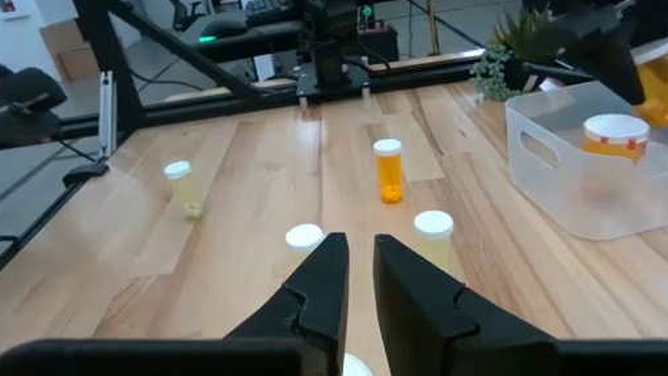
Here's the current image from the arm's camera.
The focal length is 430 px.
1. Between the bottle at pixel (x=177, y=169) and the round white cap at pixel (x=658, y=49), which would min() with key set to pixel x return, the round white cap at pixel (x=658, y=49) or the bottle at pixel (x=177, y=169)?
the bottle
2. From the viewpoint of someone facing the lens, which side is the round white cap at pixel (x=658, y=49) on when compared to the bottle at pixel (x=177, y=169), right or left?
left
